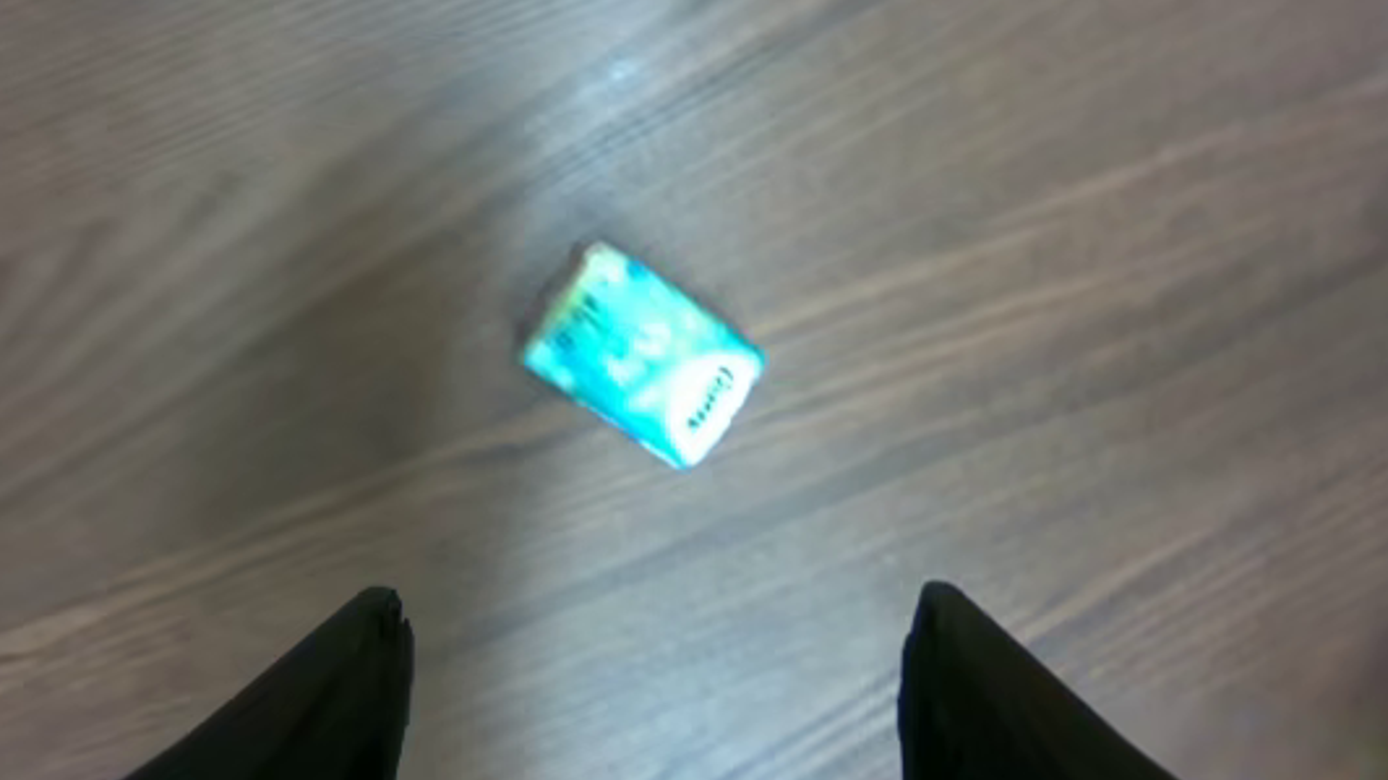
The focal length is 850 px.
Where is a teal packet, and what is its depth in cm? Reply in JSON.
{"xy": [627, 348], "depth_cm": 28.9}
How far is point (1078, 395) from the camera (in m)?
0.345
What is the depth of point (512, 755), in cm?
34.7
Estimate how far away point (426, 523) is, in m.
0.323
